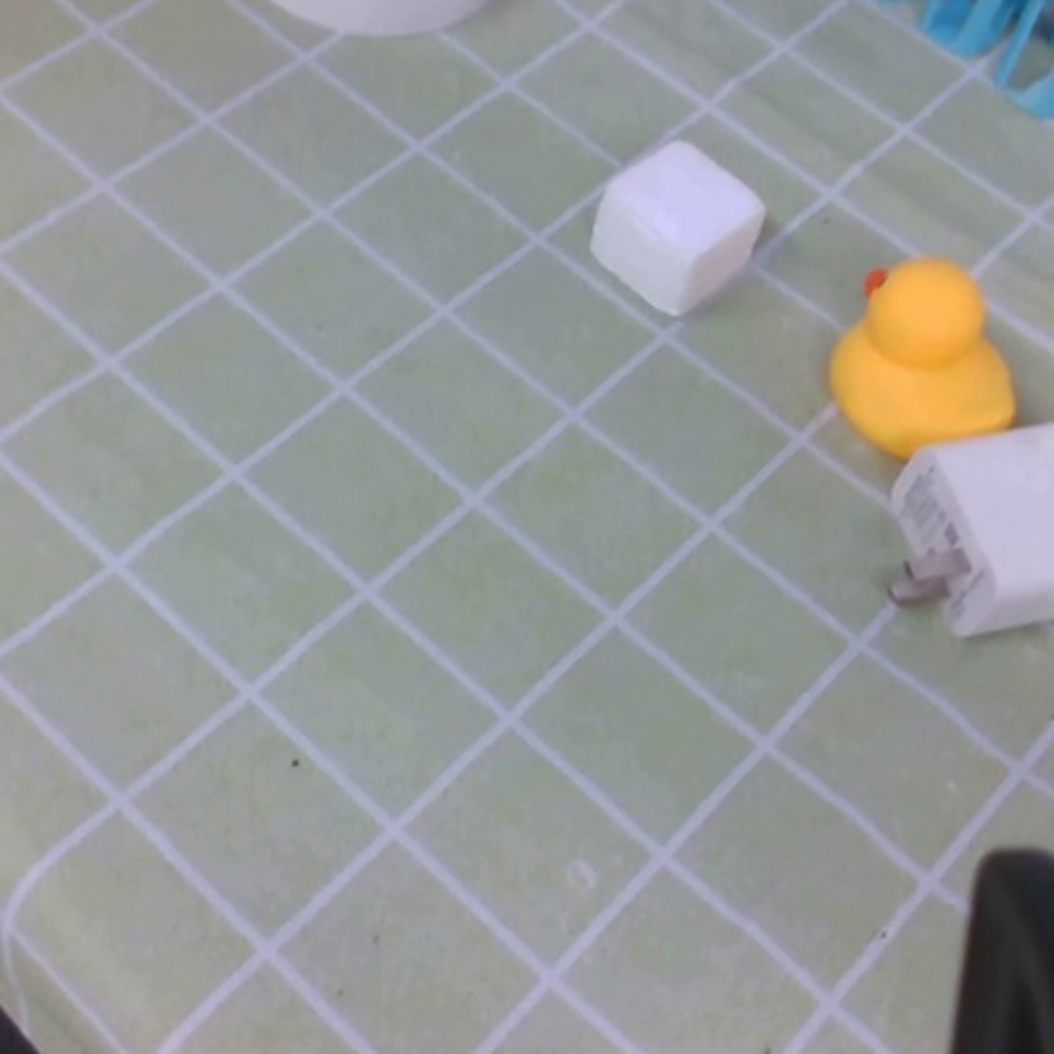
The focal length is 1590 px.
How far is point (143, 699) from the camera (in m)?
0.387
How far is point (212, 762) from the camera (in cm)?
38.0
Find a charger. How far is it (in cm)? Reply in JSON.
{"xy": [1031, 525], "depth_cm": 40.1}
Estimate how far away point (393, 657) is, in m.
0.399
